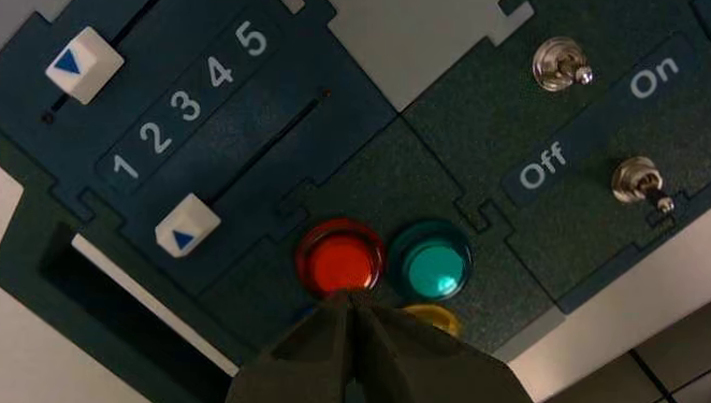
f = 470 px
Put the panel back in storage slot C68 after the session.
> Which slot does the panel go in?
C68
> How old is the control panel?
Can't tell from the photo.
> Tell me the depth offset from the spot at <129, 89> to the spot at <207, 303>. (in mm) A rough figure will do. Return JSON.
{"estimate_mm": 24}
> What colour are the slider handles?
White with blue triangles
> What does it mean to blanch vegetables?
Boil briefly, then cool in ice water
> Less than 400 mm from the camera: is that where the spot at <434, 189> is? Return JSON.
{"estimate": true}
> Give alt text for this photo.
A gripper hovers over a dark panel with sliders, round buttons and toggle switches.
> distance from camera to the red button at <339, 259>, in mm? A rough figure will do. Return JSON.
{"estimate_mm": 164}
